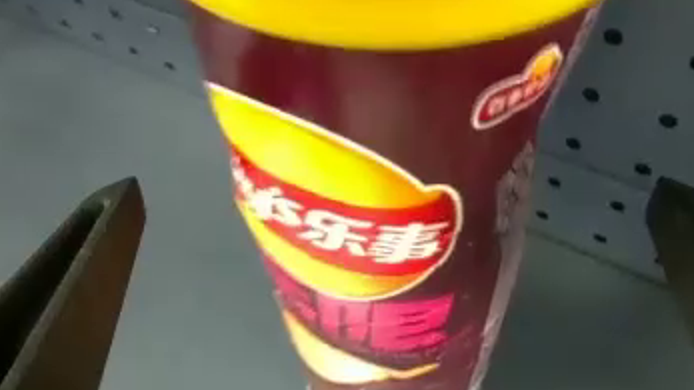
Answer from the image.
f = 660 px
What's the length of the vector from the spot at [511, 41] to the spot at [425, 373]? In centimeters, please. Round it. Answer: 10
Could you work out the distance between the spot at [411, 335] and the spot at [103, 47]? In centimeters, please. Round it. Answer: 27
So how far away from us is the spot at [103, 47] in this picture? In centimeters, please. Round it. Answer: 34
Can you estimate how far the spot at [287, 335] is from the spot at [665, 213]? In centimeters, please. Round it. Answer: 17
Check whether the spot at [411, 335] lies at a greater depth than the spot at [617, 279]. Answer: No.
